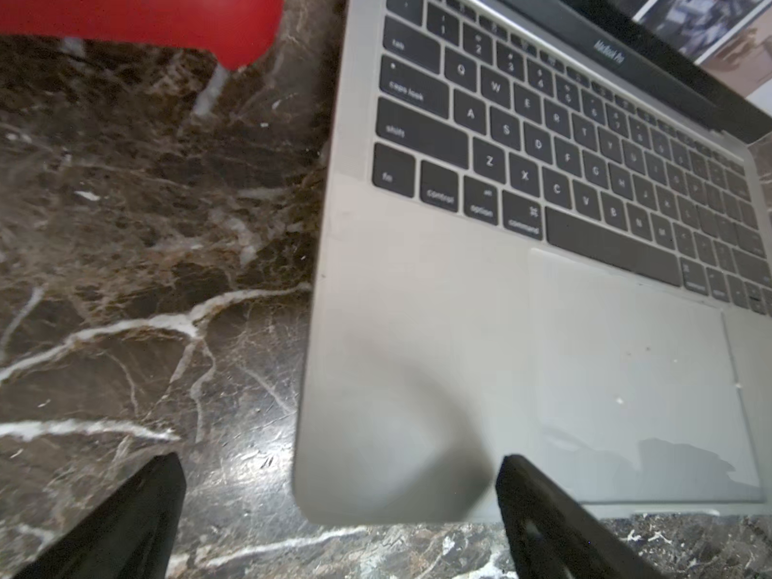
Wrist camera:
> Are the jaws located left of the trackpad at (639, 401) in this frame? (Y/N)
Y
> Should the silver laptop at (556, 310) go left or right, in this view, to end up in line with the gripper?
left
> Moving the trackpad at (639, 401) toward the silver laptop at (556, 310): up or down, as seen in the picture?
up
